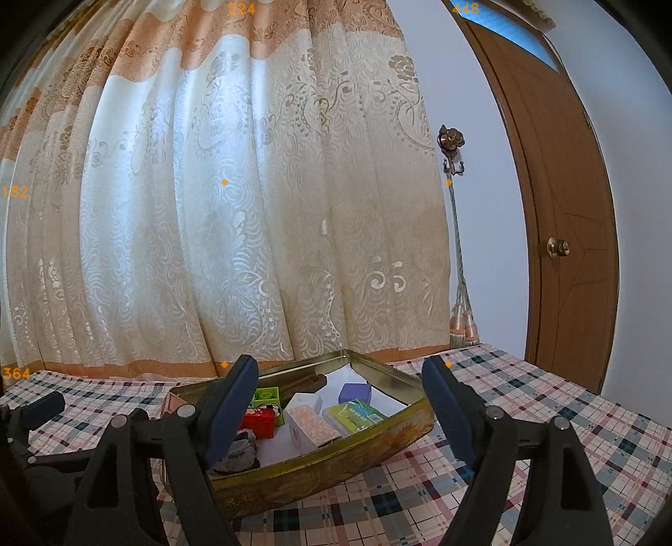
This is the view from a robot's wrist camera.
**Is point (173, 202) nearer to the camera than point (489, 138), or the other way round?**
point (173, 202)

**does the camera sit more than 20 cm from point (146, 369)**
yep

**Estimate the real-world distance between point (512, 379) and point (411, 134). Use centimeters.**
44.8 cm

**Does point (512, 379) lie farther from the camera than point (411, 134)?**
nope

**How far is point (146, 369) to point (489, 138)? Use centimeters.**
99.0 cm

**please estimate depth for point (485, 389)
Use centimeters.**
31.5 cm

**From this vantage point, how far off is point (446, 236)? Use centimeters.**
43.7 cm

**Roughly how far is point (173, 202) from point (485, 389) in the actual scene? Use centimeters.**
58.0 cm

